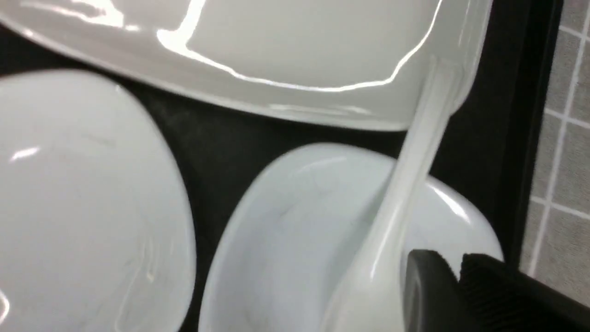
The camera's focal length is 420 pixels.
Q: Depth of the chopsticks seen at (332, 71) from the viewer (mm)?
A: not visible
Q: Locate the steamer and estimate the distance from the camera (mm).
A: not in view
Q: I'd like the distance from the camera to the white spoon seen at (414, 151). In mm, please.
A: 188 mm
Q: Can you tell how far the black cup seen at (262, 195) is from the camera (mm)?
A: can't see any black cup
